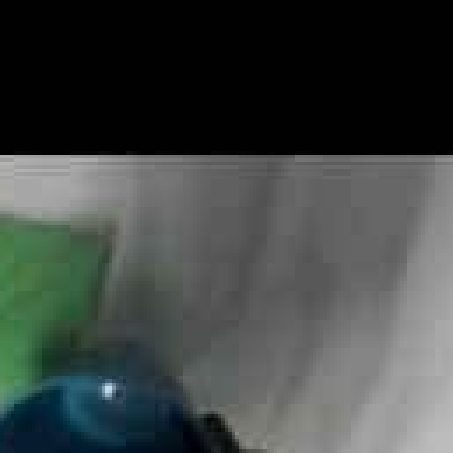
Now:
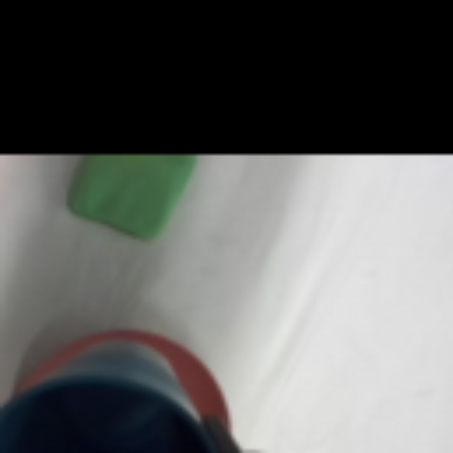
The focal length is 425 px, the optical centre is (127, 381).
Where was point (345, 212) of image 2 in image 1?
[438, 318]
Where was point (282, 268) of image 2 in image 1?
[317, 422]
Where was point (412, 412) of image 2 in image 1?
out of view
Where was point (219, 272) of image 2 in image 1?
hidden
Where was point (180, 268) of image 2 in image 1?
hidden
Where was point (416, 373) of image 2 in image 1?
out of view
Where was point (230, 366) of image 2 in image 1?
out of view
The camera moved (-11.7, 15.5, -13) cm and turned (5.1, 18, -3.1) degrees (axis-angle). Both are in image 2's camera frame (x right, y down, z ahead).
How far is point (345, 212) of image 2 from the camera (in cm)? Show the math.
In image 1: (438, 318)
Lens distortion: small
With the camera's turn undone = (438, 318) rotated by (-5.1, -18, 3.1) degrees = (267, 374)
Shift in y = 374 - 212 = 162 px
Pixels from centre = 374 - 381 = -7 px
Depth = (focal length * move down - pixels from centre * move ahead) / shift = (425 * 15.5 - (-7) * (-13)) / 162 = (6587.5 - 91) / 162 = 6496.5 / 162 = 40.1 cm
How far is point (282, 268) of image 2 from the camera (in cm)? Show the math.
In image 1: (317, 422)
Lens distortion: small
With the camera's turn undone = (317, 422) rotated by (-5.1, -18, 3.1) degrees = (170, 462)
Shift in y = 462 - 268 = 194 px
Pixels from centre = 462 - 381 = 81 px
Depth = (focal length * move down - pixels from centre * move ahead) / shift = (425 * 15.5 - 81 * (-13)) / 194 = (6587.5 - (-1053)) / 194 = 7640.5 / 194 = 39.4 cm
